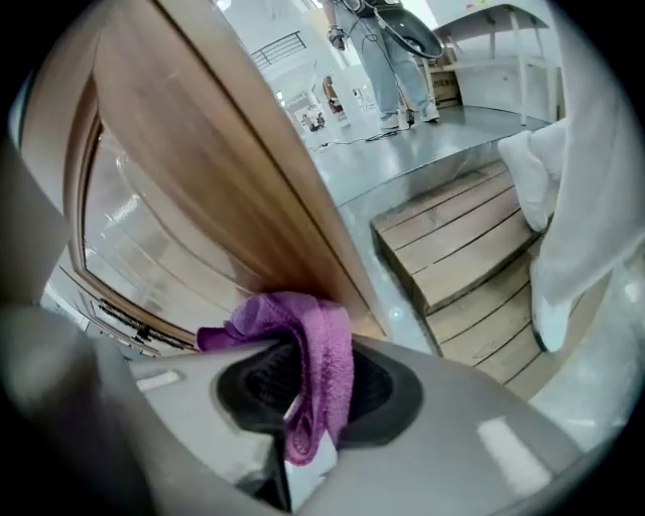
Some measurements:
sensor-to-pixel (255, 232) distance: 0.091 m
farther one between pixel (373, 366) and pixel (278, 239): pixel (278, 239)
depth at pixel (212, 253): 0.095 m
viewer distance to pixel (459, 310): 0.342 m
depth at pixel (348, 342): 0.088 m
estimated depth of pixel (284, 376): 0.077 m
